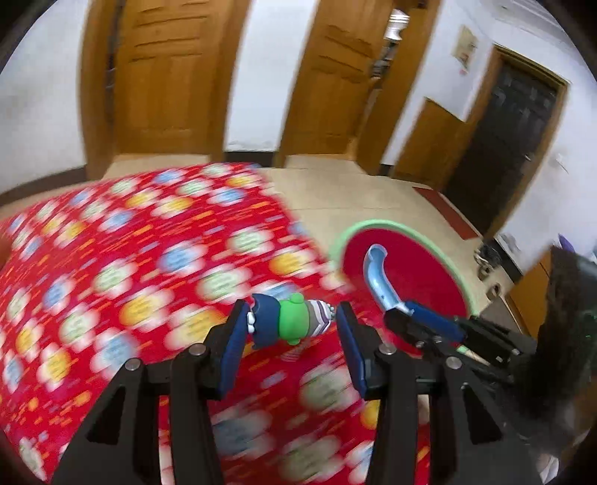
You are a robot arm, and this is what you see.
> What's the depth to the spot at (x=378, y=362)?
about 7.0 centimetres
> Is it the case that the spot at (x=472, y=203) is closer to the camera than the spot at (x=479, y=300)? True or false?
false
> Looking at this photo, is the spot at (x=309, y=328) farther from the camera than the spot at (x=143, y=340)? True or false?
false
